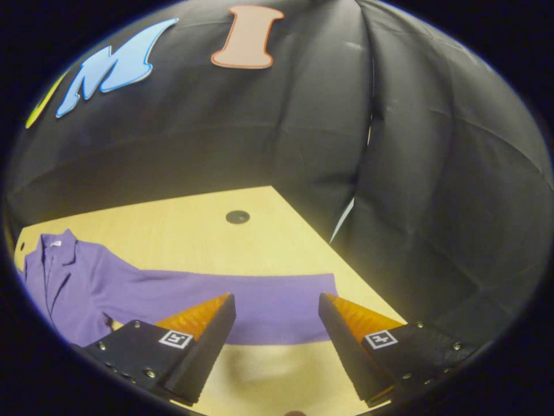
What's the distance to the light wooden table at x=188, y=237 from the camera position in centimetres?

33.3 centimeters

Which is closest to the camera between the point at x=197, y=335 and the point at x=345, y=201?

the point at x=197, y=335

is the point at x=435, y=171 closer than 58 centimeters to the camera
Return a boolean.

true

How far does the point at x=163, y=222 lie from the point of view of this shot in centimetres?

36.1 centimeters

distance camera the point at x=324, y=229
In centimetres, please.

71.6 centimeters

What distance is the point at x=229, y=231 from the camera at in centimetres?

36.7 centimeters

